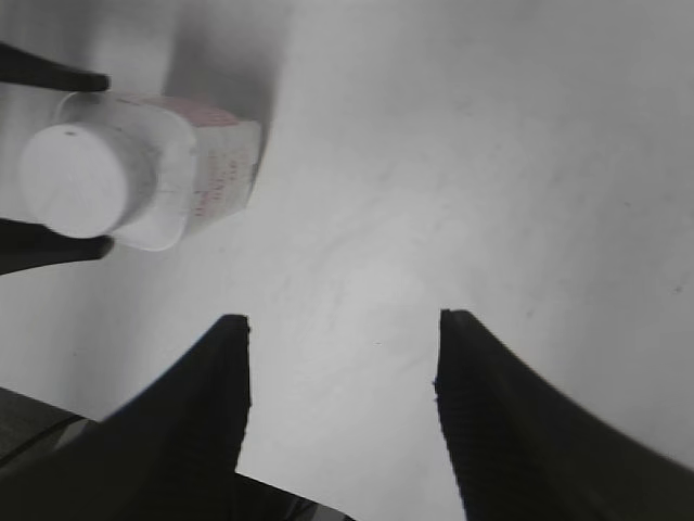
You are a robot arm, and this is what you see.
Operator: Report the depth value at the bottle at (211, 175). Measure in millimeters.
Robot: 241 millimeters
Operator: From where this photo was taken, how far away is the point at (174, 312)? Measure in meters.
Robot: 0.330 meters
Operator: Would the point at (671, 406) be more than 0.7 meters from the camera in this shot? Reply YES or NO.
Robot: NO
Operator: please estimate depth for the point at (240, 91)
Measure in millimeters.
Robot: 290 millimeters
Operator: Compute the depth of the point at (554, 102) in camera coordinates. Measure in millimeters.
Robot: 267 millimeters
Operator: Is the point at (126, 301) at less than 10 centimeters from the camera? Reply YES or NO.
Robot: NO
